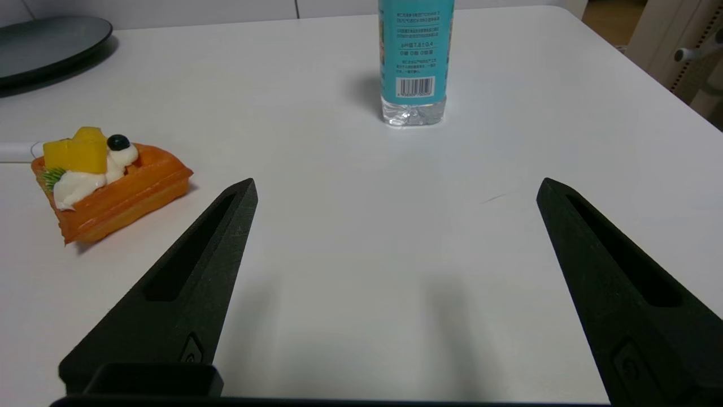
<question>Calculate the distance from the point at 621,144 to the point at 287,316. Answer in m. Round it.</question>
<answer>0.31 meters</answer>
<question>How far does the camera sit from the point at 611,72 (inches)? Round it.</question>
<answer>16 inches</answer>
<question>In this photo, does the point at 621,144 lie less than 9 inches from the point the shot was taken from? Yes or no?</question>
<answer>No</answer>
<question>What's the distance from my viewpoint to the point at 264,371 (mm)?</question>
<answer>196 millimeters</answer>
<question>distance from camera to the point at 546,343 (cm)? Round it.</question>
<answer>20 centimeters</answer>
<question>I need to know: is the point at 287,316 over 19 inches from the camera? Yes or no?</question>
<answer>No</answer>
